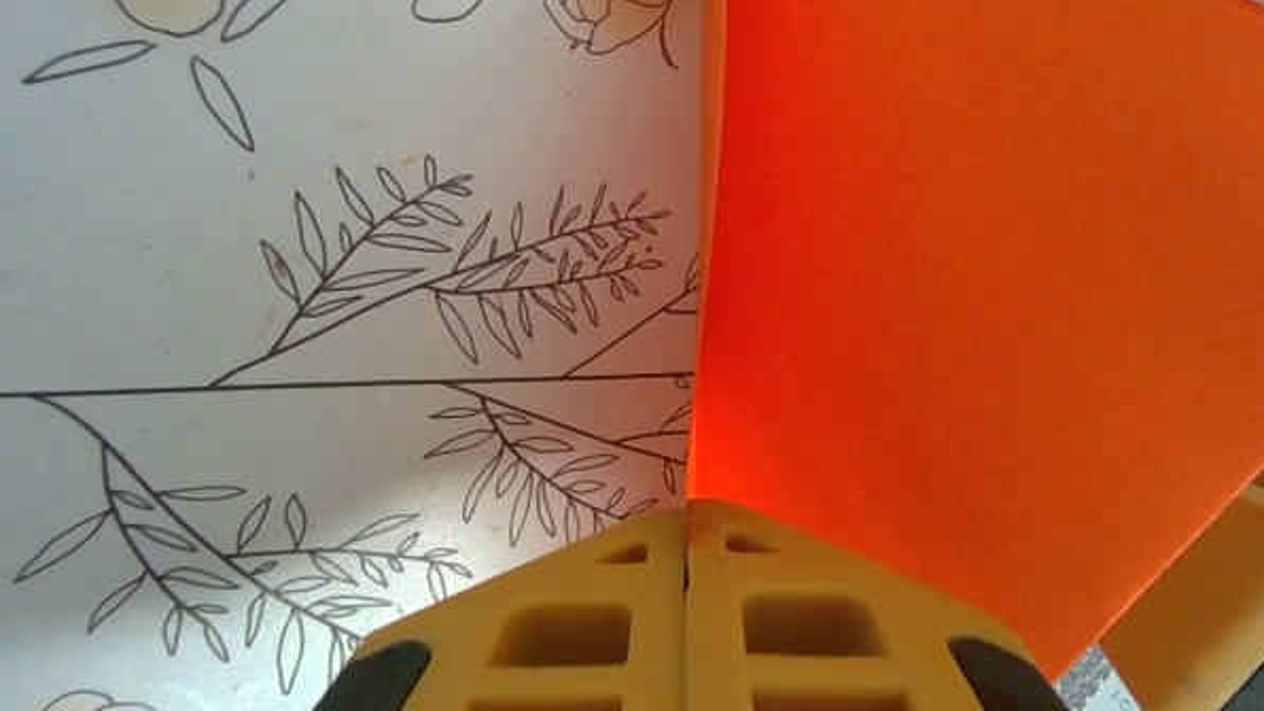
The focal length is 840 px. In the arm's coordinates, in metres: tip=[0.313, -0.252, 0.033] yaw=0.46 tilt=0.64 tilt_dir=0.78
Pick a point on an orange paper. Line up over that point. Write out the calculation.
Orange paper: at (1033, 236)
Going straight down, the gripper lands at: (585, 462)
Error right in the picture ≈ 0.040 m
Error up in the picture ≈ 0.031 m
Picture right, in the arm's axes = (cos(yaw), sin(yaw)) = (cos(0.46), sin(0.46)) = (0.896, 0.444)
Picture up, in the arm's axes = (-sin(yaw), cos(yaw)) = (-0.444, 0.896)
Move = error right × picture right + error up × picture up = 0.040 × (0.896, 0.444) + 0.031 × (-0.444, 0.896) = (0.022, 0.046) m
Target = tip + move = (0.313, -0.252) + (0.022, 0.046) = (0.335, -0.206) m
Distance to move = √(0.022² + 0.046²) = 0.051 m
Lined up before moving (within 0.02 m)? 0.051 ≥ 0.02, so no
